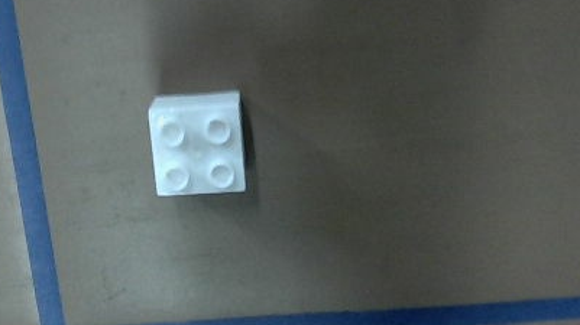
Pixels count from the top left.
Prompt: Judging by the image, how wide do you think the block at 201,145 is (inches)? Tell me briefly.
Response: The estimated width of the block at 201,145 is 1.3 inches.

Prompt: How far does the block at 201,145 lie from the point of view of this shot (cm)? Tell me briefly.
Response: The range from the camera to the block at 201,145 is 23.4 centimetres.

